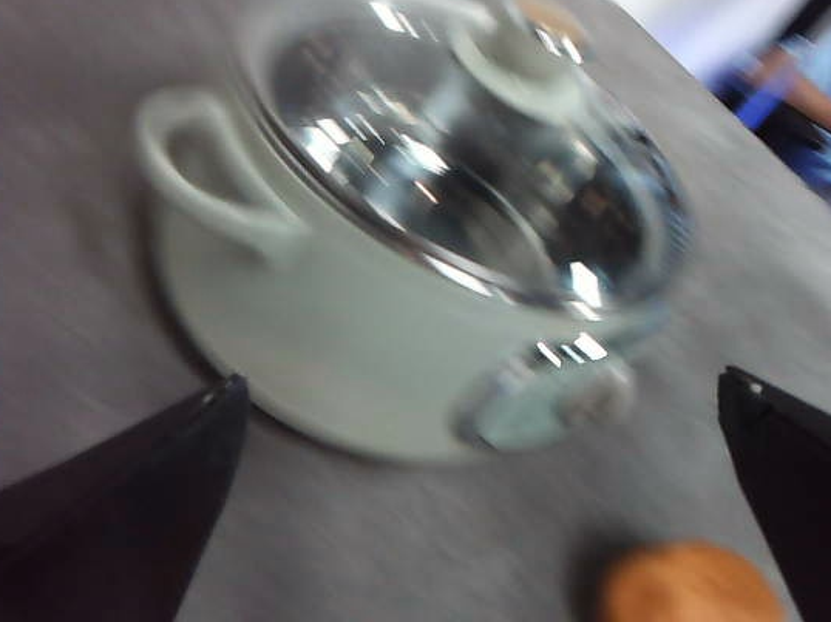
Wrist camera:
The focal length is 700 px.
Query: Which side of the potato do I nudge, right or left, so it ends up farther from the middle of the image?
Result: Left
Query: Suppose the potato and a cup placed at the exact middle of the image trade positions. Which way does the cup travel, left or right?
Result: Right
